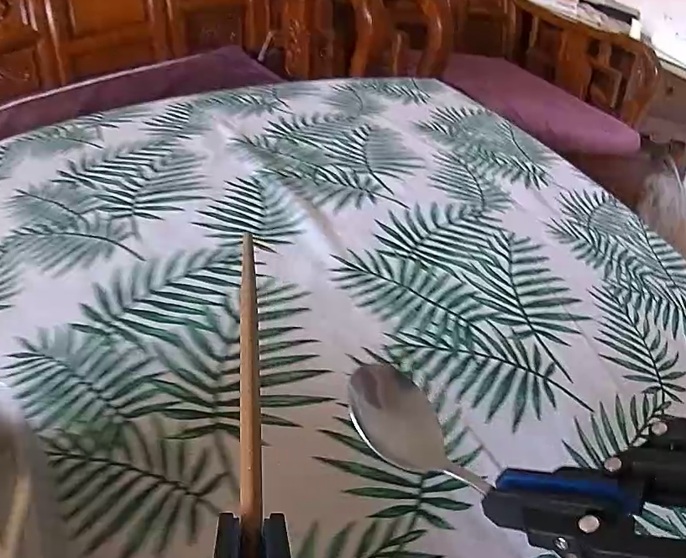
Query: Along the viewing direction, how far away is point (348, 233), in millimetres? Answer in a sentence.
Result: The scene depth at point (348, 233) is 369 mm.
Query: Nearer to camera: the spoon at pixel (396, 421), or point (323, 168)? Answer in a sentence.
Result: Comparing how far the spoon at pixel (396, 421) and point (323, 168) are from the camera, the nearer is the spoon at pixel (396, 421).
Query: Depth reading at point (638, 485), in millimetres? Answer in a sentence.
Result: In camera coordinates, point (638, 485) has a depth of 153 mm.
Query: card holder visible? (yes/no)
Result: No.
